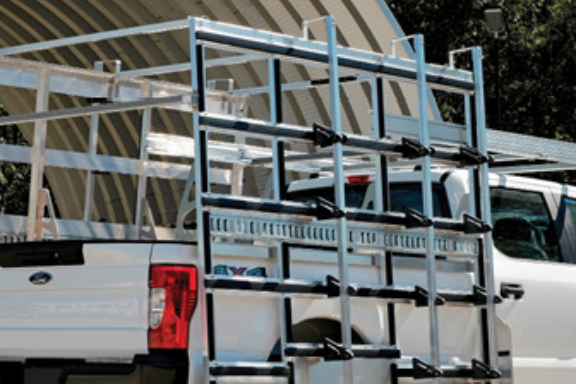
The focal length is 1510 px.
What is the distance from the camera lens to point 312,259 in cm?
906

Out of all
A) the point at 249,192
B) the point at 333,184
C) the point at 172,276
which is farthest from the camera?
the point at 249,192

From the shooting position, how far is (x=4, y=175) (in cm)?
3700

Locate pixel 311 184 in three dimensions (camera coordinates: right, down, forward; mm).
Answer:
(165, -55, 10778)

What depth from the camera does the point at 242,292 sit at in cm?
854

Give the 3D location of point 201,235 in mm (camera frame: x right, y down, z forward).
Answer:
(-477, 241, 8341)

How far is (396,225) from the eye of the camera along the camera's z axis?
958 cm

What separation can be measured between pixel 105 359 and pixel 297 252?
1312 mm

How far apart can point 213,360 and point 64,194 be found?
1455 cm

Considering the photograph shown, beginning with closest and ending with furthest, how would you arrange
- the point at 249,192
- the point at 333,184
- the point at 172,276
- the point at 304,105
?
the point at 172,276 → the point at 333,184 → the point at 249,192 → the point at 304,105

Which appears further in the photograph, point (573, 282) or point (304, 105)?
point (304, 105)

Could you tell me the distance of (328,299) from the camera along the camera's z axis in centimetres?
913

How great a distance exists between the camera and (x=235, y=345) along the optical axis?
335 inches

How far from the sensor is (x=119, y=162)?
11065mm

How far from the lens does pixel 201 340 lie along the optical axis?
27.3 ft

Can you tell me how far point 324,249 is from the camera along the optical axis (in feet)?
30.0

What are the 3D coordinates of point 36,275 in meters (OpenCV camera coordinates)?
(-1.47, 0.49, 8.83)

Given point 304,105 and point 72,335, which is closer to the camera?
point 72,335

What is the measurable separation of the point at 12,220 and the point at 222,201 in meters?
2.41

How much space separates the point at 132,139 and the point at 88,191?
414 inches

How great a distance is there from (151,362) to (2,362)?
123 cm

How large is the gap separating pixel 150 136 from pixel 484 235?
2993 mm

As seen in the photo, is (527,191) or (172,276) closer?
(172,276)
